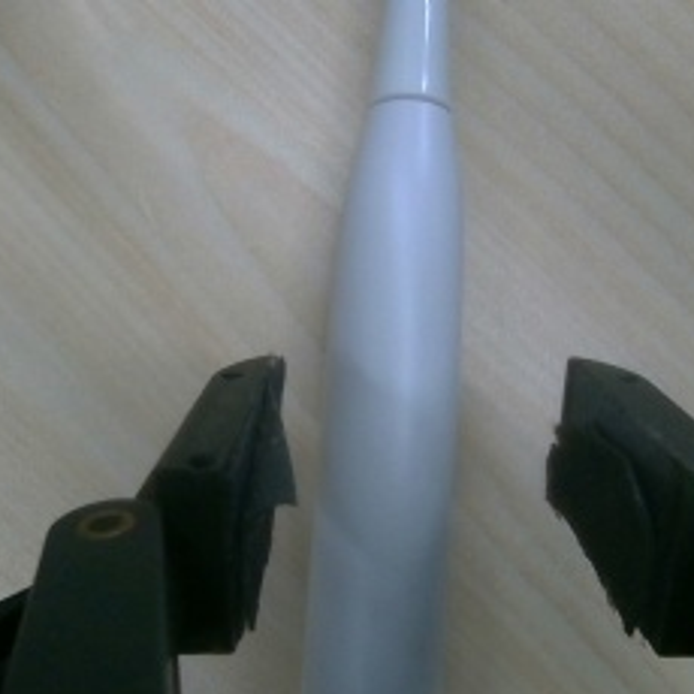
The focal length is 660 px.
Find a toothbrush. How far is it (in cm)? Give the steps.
Location: (378, 577)
Opposite edges: (330, 359), (456, 367)
Apparent size = √((456 - 330)² + (367 - 359)²) = 126 px
Actual size ≈ 2.4 cm
Distance from the camera = focal length × actual size / apparent size = 660 × 2.4 / 126 = 12.6 cm
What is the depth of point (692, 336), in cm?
14.3
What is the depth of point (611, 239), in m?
0.142
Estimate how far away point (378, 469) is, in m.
0.119
